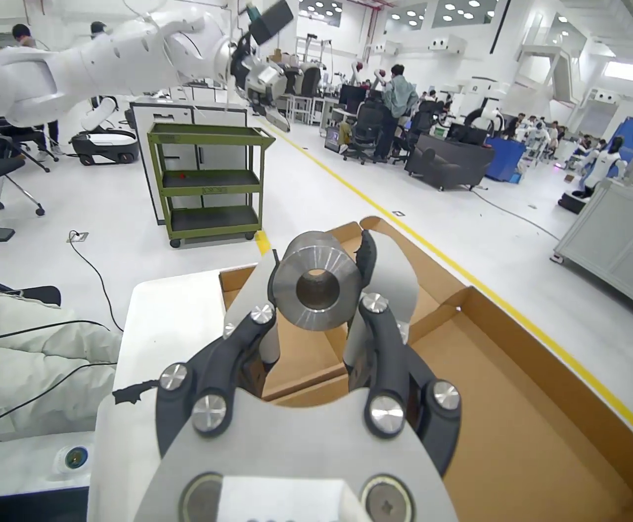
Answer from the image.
Nearer to camera: the surface at [519, 218], or the surface at [188, 109]? Answer: The surface at [188, 109].
Nearer to camera: the surface at [144, 130], or the surface at [289, 184]? Answer: The surface at [144, 130].
Nearer to camera: the surface at [236, 121], or the surface at [311, 202]? Answer: The surface at [236, 121].
From the viewpoint of this shot, is the surface at [531, 236] under 5.2m away? Answer: Yes.
Estimate, in the real 3D scene, the distance from the surface at [188, 109] to the surface at [311, 202]. In meters, please. Answer: ~1.31m.
